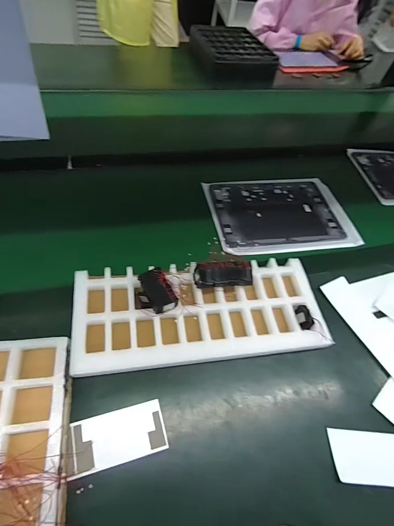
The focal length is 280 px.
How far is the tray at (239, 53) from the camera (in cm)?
101.4
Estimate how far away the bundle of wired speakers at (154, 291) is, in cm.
42.4
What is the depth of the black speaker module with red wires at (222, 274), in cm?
44.5
